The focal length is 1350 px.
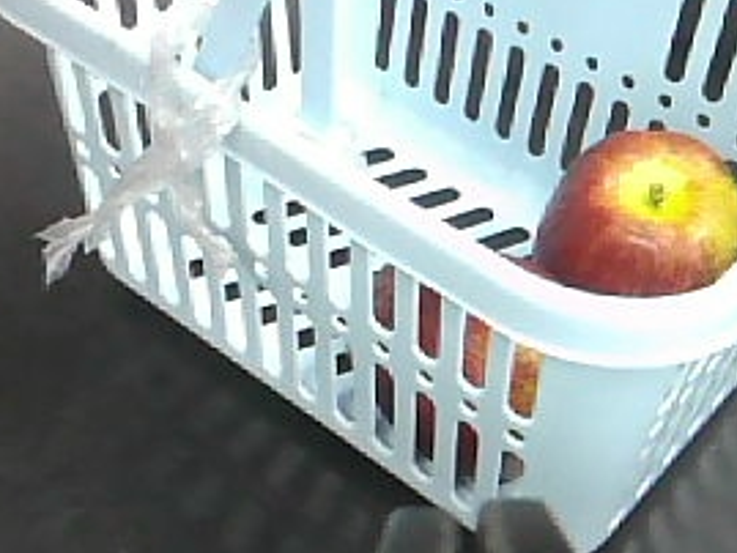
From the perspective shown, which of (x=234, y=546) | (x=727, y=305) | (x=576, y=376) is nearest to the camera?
(x=727, y=305)

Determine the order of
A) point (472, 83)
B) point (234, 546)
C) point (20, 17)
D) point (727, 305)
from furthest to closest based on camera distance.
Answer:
point (472, 83), point (234, 546), point (20, 17), point (727, 305)

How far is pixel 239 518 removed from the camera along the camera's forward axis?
0.447m

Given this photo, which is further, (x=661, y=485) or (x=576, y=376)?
(x=661, y=485)

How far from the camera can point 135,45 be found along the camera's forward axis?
37.5 centimetres

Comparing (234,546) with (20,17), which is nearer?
(20,17)

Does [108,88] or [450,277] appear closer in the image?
[450,277]

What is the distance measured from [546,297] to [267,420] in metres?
0.178

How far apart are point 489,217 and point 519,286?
0.737 feet

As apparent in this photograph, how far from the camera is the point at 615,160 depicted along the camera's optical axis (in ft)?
1.497

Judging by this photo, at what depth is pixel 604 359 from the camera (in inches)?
12.67

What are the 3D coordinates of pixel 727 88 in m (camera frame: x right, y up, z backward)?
(0.125, 0.066, -0.467)

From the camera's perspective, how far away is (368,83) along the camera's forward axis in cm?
57.5

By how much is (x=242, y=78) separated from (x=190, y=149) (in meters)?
0.023

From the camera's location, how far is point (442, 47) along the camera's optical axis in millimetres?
555

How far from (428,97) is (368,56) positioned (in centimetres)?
3.1

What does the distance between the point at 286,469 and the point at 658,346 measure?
0.177 m

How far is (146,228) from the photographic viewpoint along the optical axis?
45.0 cm

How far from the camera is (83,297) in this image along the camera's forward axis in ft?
1.680

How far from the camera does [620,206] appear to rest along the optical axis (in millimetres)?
447

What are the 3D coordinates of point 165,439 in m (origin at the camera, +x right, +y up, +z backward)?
(-0.070, -0.056, -0.468)

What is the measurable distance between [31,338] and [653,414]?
23.5 cm

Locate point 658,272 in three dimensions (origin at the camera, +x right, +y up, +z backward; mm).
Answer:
(94, 1, -438)
